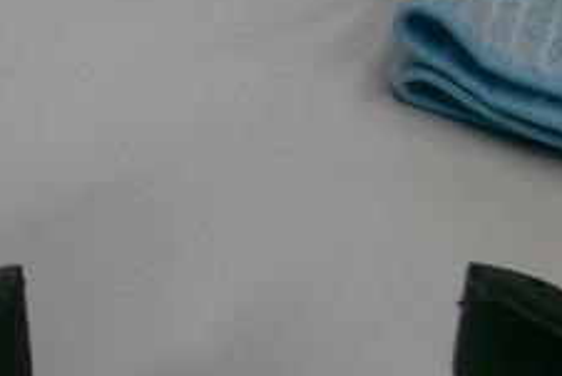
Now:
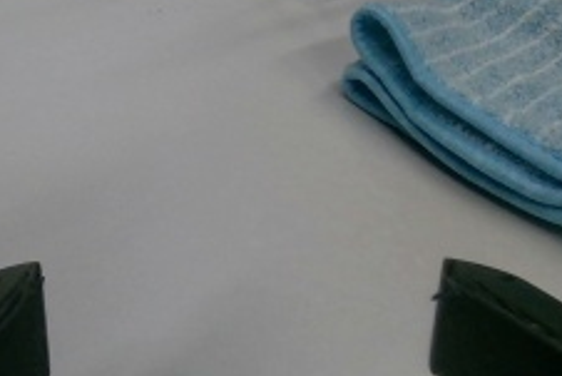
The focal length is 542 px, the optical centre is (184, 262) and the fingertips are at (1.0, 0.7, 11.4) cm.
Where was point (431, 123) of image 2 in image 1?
[514, 103]
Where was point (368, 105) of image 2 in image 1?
[432, 103]
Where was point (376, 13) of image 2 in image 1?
[423, 8]
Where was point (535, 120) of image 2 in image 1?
out of view
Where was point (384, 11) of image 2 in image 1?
[428, 2]
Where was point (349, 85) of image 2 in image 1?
[406, 88]
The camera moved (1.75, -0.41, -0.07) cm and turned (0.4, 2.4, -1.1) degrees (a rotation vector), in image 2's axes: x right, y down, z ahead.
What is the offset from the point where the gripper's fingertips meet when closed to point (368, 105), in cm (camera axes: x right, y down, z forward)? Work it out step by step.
Same point in image 1: (432, 103)
Lens distortion: small
Corrected for the turn = (432, 103) rotated by (-0.4, -2.4, 1.1) degrees = (407, 114)
Shift in x = 407 - 368 = 39 px
Pixels from centre = 407 - 184 = 223 px
Depth = (focal length * move right - pixels from centre * move ahead) / shift = (542 * 1.75 - 223 * (-0.07)) / 39 = (948.5 - (-15.61)) / 39 = 964.11 / 39 = 24.7 cm
Right of the camera = (x - centre x) * depth / focal length = (368 - 184) * 24.7 / 542 = 8.4 cm
Down from the camera = (y - centre y) * depth / focal length = (105 - 262) * 24.7 / 542 = -7.2 cm
Offset = (right, down, depth) - fingertips = (8.4, -7.2, 24.7) - (1.0, 0.7, 11.4) = (7.4, -7.9, 13.3) cm
Between the fingers? no
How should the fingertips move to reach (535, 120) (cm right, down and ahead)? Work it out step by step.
Same point in image 1: out of view, so can't triangulate
Depth by eye ≈ 22.3 cm
Right of the camera ≈ 14.6 cm
Down from the camera ≈ -5.9 cm
Offset = (right, down, depth) - fingertips = (14.6, -5.9, 22.3) - (1.0, 0.7, 11.4) = (13.6, -6.6, 10.9) cm
Between the fingers? no
